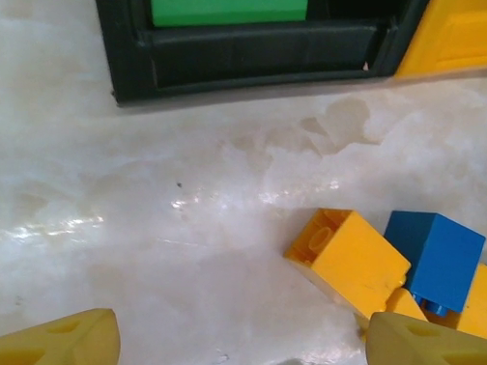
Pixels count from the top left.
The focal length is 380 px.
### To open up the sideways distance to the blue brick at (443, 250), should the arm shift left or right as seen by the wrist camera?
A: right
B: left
B

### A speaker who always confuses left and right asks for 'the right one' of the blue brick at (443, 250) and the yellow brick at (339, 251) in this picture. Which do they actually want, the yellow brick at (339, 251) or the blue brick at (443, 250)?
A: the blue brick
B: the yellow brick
B

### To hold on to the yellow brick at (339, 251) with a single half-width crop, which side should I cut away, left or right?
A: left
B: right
A

